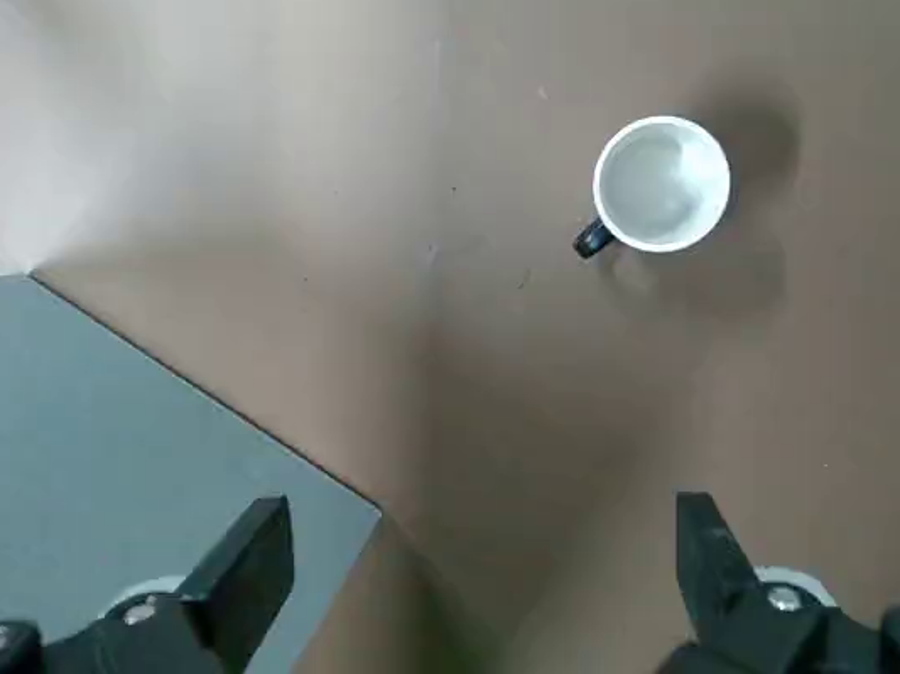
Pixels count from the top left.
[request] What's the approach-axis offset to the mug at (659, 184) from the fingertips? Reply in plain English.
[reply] The remaining forward travel before the fingers are even with the mug at (659, 184) is 15.7 in.
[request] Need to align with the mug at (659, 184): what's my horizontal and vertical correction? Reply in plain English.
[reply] Pointing the fingers straight at the mug at (659, 184) calls for a shift of 4.6 in to the right and 3.2 in up.
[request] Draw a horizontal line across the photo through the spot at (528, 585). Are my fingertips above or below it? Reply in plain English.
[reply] In the photo, the fingertips are above the spot at (528, 585).
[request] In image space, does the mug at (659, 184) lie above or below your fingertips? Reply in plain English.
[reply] The mug at (659, 184) appears above the fingertips in the photo.
